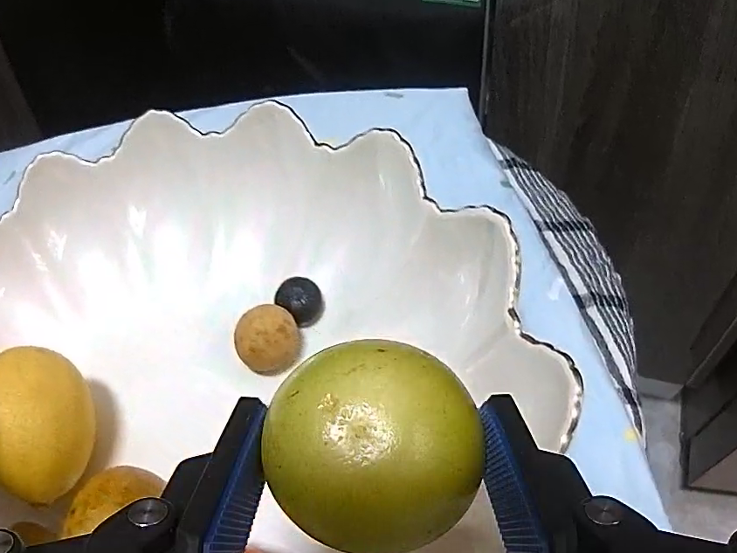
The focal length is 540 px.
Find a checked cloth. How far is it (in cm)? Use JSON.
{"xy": [584, 267], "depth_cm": 25.1}
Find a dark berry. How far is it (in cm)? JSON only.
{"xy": [299, 298], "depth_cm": 22.5}
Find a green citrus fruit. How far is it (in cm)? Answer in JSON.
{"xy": [374, 447], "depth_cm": 9.1}
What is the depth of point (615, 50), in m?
0.342
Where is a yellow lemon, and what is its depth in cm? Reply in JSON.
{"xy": [33, 424], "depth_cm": 15.5}
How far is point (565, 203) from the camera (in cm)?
28.5
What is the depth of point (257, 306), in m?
0.214
